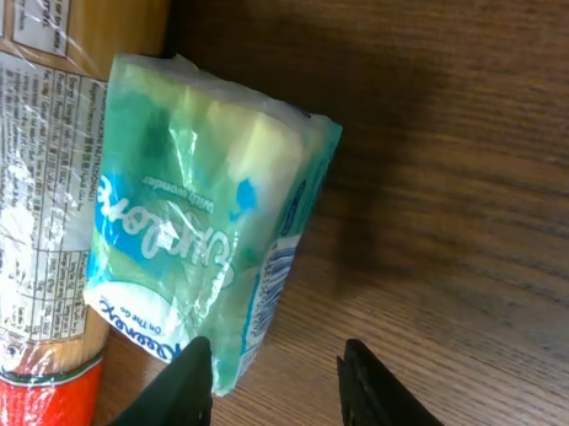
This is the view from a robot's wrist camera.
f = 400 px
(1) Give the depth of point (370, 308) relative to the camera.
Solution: It's about 4.3 inches away.
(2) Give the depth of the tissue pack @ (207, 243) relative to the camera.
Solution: It's about 3.6 inches away.
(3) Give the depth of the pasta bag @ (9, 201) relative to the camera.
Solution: It's about 4.0 inches away.
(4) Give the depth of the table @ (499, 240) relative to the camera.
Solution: It's about 3.7 inches away.
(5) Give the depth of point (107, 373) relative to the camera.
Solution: It's about 6.4 inches away.
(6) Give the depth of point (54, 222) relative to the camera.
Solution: It's about 4.0 inches away.
